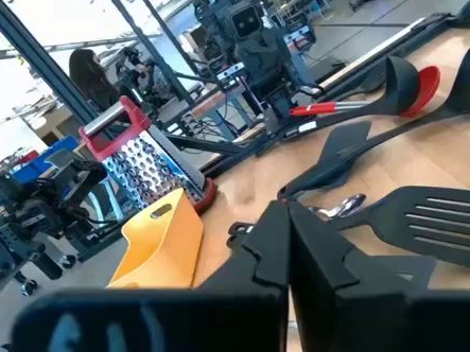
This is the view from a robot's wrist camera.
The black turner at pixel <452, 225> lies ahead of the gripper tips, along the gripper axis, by 15.1 cm.
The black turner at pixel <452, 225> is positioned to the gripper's right.
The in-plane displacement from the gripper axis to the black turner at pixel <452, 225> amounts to 15.2 cm right and 9.5 cm down.
